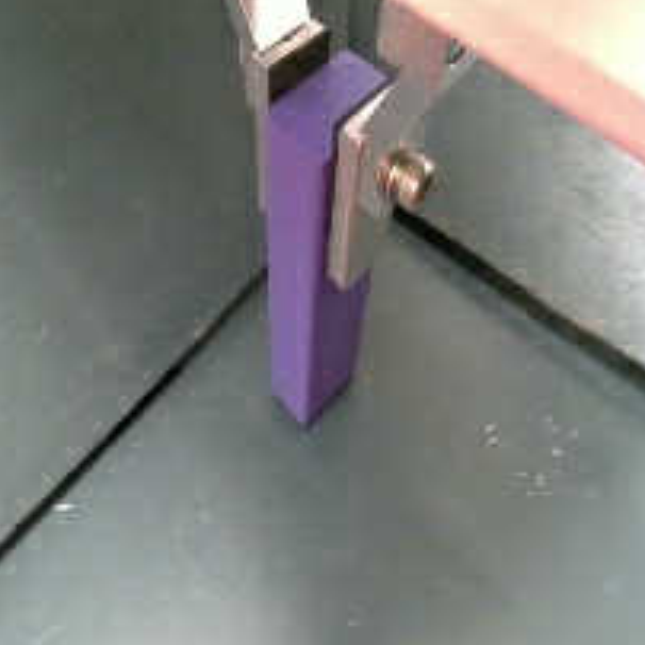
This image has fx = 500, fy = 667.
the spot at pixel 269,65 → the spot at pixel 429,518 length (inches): 5
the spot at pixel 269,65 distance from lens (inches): 5
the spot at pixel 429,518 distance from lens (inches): 7
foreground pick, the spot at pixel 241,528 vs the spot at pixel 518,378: spot at pixel 241,528
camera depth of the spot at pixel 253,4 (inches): 5
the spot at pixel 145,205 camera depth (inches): 8
